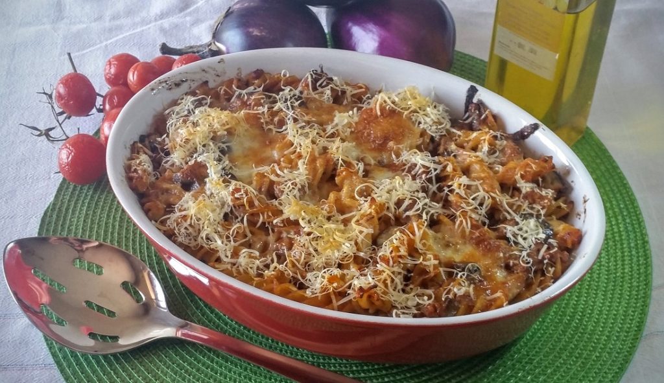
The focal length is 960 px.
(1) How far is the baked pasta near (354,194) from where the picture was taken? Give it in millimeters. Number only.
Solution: 503
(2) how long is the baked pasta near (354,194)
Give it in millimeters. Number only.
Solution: 241
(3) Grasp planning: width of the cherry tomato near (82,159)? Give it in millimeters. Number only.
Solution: 29
